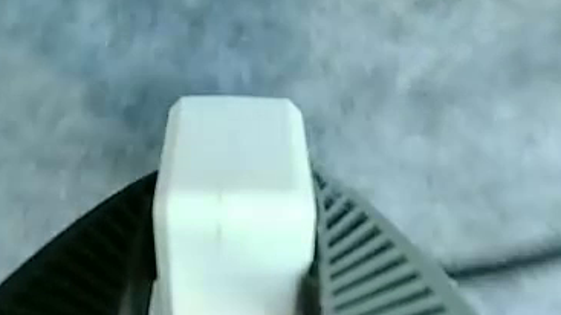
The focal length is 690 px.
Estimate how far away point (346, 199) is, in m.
0.116
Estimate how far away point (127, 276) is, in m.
0.102
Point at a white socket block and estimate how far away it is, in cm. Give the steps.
Position in the image: (233, 294)
Edges: (156, 264), (308, 264)
Apparent size = 308 - 156 = 152 px
Physical size ≈ 2.4 cm
Depth = focal length * physical size / apparent size = 690 * 2.4 / 152 = 10.9 cm
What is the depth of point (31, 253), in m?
0.156
